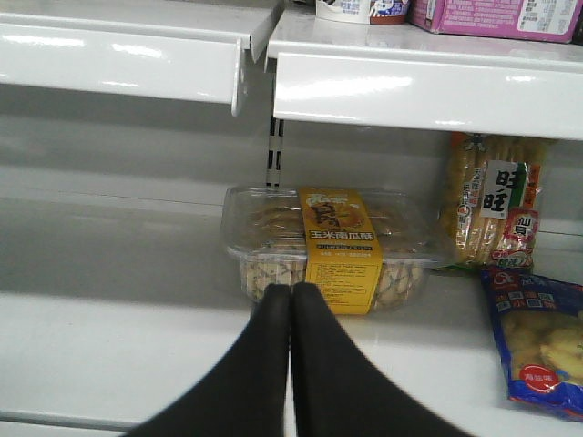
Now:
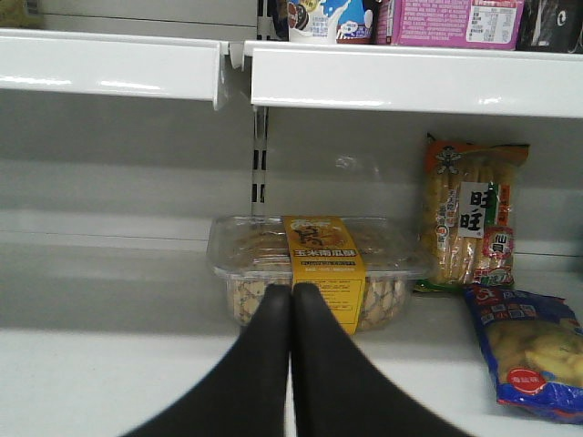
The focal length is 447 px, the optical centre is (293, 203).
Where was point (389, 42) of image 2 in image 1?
[429, 26]
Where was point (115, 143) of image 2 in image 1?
[127, 103]
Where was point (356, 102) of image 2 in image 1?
[392, 119]
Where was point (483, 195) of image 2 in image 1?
[510, 175]
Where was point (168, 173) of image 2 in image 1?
[182, 136]
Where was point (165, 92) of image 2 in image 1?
[179, 93]
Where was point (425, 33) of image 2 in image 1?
[471, 19]
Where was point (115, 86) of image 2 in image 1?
[124, 84]
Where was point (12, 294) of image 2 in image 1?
[27, 257]
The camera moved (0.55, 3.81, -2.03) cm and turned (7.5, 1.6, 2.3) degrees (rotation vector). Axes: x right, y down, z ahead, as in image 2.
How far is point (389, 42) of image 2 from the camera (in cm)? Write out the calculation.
Same point in image 1: (429, 26)
Lens distortion: small
Corrected for the turn = (429, 26) rotated by (-7.5, -1.6, -2.3) degrees = (404, 87)
Parallax in y = 87 − 42 = 45 px
Pixels from centre = 87 − 203 = -116 px
Depth = (focal length × move down − pixels from centre × move ahead) ÷ parallax = (447 × 3.81 − (-116) × (-2.03)) ÷ 45 = (1703.07 − 235.48) ÷ 45 = 1467.59 ÷ 45 = 32.6 cm
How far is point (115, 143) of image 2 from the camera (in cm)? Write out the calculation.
Same point in image 1: (127, 103)
Lens distortion: small
Corrected for the turn = (127, 103) rotated by (-7.5, -1.6, -2.3) degrees = (113, 169)
Parallax in y = 169 − 143 = 26 px
Pixels from centre = 169 − 203 = -34 px
Depth = (focal length × move down − pixels from centre × move ahead) ÷ parallax = (447 × 3.81 − (-34) × (-2.03)) ÷ 26 = (1703.07 − 69.02) ÷ 26 = 1634.05 ÷ 26 = 62.8 cm
